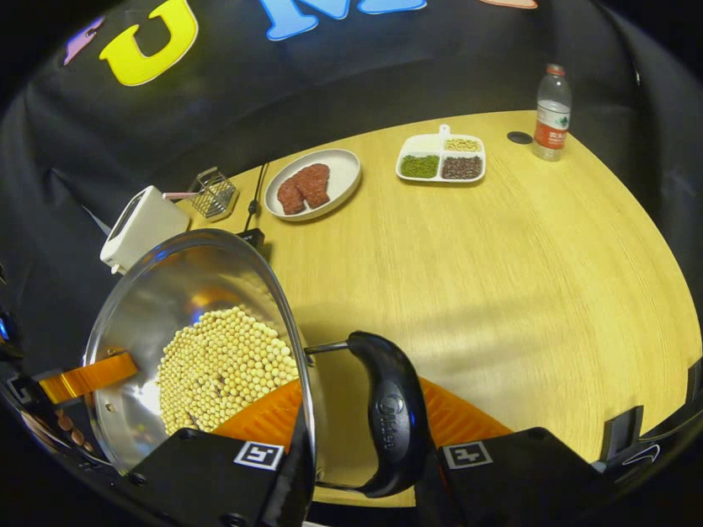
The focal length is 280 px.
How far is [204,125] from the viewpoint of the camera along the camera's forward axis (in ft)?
1.808

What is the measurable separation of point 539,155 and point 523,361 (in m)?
0.420

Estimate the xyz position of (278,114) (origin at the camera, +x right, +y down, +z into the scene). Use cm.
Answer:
(-18.5, -41.6, 55.8)

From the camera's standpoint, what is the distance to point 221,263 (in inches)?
7.47

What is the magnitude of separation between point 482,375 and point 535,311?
10.5 cm

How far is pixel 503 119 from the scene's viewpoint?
0.491 m

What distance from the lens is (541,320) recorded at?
25.1 centimetres

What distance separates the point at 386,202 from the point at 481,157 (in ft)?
0.664

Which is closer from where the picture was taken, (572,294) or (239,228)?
(572,294)

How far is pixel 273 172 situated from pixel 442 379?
2.065 feet

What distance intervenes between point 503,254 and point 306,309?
0.935ft

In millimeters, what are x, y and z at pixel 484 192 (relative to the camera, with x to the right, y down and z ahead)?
(214, -131, 386)

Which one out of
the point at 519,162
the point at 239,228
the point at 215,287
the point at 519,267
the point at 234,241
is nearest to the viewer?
the point at 234,241

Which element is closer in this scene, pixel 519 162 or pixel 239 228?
pixel 519 162

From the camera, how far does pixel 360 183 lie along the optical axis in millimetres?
495

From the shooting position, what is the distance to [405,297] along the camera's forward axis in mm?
336

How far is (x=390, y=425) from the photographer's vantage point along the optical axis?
80 mm

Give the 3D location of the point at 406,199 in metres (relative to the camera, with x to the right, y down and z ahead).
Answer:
(0.091, -0.121, 0.434)

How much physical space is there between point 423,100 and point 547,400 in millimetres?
697

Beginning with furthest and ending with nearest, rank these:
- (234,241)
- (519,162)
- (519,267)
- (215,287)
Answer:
(519,162)
(519,267)
(215,287)
(234,241)

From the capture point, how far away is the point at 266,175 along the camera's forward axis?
24.99 inches

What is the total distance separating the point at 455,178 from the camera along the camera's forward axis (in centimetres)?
40.6

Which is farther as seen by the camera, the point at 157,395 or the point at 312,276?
the point at 312,276
